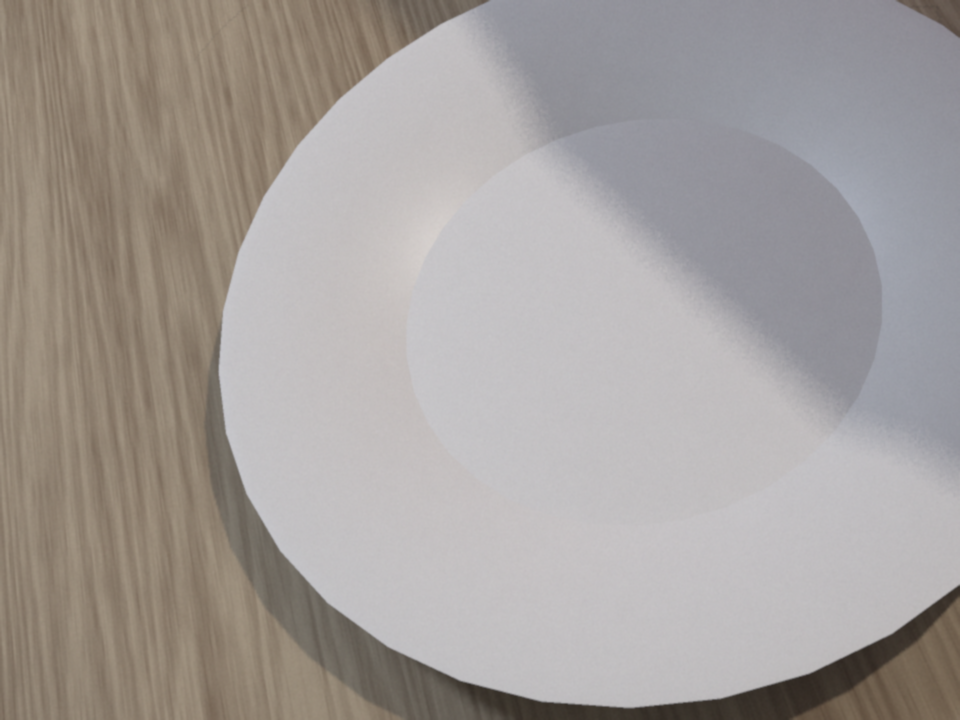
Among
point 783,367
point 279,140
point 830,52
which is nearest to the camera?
point 783,367

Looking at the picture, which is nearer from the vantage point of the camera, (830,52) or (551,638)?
(551,638)

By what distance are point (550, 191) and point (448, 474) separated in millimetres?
73

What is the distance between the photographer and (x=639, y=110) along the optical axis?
1.021 ft

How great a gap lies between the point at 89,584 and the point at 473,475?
87mm

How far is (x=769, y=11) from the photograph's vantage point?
12.05 inches

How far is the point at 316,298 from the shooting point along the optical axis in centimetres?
29.8

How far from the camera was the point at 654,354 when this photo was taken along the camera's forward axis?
279 millimetres

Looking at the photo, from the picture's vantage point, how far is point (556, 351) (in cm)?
28.5

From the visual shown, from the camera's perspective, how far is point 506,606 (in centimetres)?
25.0

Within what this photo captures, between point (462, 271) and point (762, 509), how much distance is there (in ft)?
0.289

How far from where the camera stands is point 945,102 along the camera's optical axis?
283 millimetres

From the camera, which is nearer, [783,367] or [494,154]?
[783,367]

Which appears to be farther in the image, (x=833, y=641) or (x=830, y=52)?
(x=830, y=52)

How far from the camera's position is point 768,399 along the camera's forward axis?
26.8 cm

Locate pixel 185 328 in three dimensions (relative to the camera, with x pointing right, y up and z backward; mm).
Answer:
(-69, 7, -317)

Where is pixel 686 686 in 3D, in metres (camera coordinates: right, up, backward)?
(0.036, -0.056, -0.232)

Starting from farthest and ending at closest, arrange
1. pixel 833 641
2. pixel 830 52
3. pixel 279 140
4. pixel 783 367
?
pixel 279 140, pixel 830 52, pixel 783 367, pixel 833 641

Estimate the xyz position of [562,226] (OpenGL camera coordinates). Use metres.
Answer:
(0.018, 0.030, -0.301)

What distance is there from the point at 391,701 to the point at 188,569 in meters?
0.055

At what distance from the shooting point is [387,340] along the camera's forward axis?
294 mm

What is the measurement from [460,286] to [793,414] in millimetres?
79

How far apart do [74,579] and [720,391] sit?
14.3 centimetres
